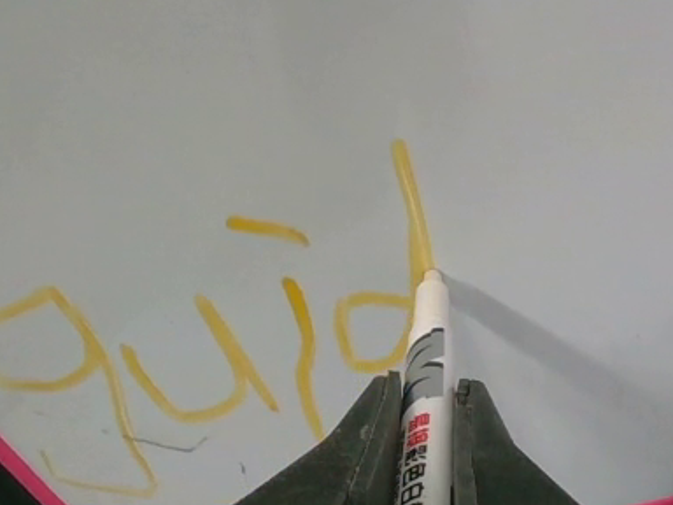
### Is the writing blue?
No, the writing is yellow.

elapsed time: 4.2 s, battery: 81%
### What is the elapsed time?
4.2 s

### which of point [509, 298] and point [421, 37] does the camera see from farther away
Point [509, 298].

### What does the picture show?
A gripper holds a white marker against a pale board that has yellow handwritten letters on it.

### Tell me how far into the scene point [28, 230] sits, measured from the camera. (Unit: mm) Roughly is fine.
185mm.

### Camera-to-white marker at [417, 462] range? (Unit: mm) Roughly is fine.
118mm.

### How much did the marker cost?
The photo can't show what the marker cost.

